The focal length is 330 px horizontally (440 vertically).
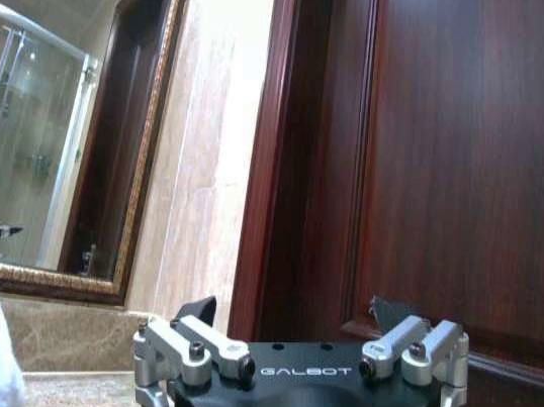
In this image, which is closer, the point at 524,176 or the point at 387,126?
the point at 524,176

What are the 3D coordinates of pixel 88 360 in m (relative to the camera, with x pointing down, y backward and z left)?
(0.283, -0.807, 0.442)

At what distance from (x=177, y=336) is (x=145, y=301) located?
2.801 ft

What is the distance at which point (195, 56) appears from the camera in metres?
1.094

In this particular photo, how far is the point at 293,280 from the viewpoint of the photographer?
2.273ft

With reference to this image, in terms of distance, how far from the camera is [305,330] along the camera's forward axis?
0.659 metres

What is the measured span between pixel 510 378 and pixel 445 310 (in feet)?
0.326

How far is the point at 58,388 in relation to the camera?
68.7cm

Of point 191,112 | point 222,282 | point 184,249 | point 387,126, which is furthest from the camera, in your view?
point 191,112

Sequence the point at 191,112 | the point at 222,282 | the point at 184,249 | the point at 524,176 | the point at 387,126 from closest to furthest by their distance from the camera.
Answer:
the point at 524,176 < the point at 387,126 < the point at 222,282 < the point at 184,249 < the point at 191,112

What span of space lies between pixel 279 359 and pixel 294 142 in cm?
59.6

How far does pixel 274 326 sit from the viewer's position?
0.655m

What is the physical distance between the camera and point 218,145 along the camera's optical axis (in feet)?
2.957

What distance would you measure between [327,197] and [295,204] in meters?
0.067

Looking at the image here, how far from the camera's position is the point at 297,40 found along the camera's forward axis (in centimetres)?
72.8

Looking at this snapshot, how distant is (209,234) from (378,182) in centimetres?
42.7

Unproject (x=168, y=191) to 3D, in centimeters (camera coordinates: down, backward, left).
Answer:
(-2.8, -101.0, 31.3)

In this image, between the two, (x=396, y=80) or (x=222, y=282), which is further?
(x=222, y=282)

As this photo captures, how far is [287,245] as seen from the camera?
2.250 ft

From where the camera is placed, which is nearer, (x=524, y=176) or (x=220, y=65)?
(x=524, y=176)

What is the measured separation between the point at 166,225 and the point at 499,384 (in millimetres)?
839

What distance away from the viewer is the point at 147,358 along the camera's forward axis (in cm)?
16.0

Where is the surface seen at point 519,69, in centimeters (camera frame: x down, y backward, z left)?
(-15.1, -48.5, -37.2)
